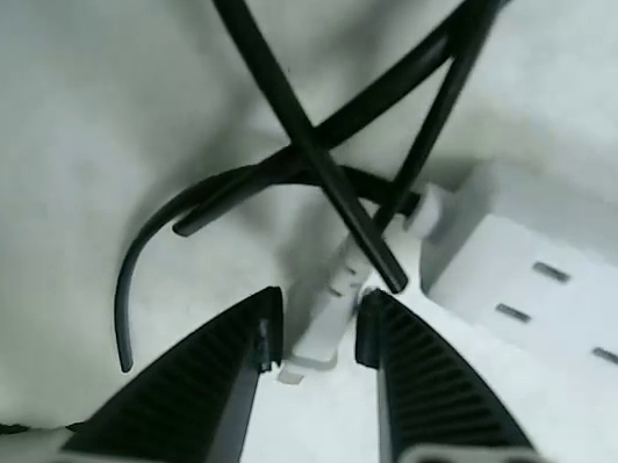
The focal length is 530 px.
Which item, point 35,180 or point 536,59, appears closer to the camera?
point 536,59

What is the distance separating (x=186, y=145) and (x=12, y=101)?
0.040 m

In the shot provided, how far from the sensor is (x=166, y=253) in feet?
0.452

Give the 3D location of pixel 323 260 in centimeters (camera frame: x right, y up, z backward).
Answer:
(0.4, -0.7, -13.1)

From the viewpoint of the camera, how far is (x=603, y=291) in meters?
0.100

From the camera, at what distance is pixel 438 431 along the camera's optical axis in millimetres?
86

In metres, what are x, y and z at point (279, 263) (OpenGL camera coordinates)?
(-0.008, -0.008, -0.134)

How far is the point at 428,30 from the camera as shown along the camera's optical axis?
0.316 feet

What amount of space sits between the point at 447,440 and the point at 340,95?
2.58 inches

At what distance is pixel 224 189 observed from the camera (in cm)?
11.3

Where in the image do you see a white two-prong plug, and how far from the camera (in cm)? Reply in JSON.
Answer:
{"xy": [329, 291], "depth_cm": 12.9}

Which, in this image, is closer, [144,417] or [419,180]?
[144,417]

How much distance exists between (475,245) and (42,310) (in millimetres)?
128

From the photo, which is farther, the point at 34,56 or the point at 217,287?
the point at 217,287

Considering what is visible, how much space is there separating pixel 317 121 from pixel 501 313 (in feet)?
0.177

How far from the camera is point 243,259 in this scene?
135 millimetres

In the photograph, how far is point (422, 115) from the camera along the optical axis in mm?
106

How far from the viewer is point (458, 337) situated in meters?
0.141

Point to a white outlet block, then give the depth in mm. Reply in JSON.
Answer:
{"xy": [562, 297], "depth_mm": 102}
